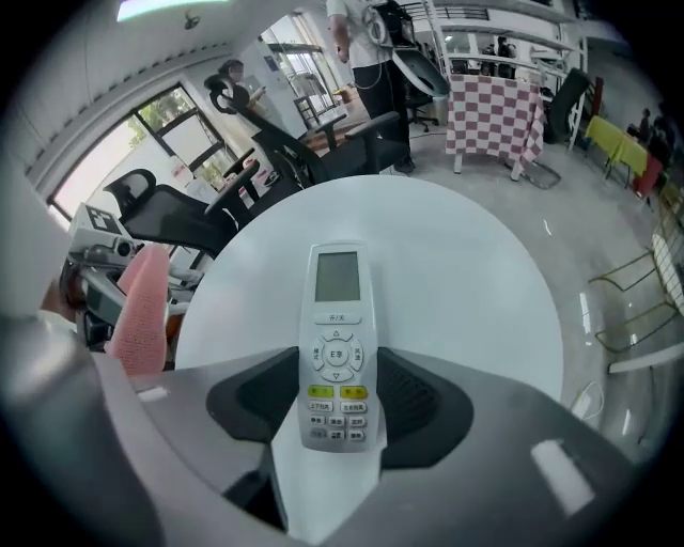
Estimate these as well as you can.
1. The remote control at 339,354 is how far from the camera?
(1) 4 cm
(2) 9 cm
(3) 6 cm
2
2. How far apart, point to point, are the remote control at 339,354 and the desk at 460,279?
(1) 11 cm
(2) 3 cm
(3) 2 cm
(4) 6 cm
1
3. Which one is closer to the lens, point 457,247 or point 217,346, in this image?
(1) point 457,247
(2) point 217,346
1
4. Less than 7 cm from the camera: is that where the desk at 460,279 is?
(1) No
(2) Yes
1
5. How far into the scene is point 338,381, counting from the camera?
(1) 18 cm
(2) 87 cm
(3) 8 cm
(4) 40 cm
3
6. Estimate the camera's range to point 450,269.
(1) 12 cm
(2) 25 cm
1
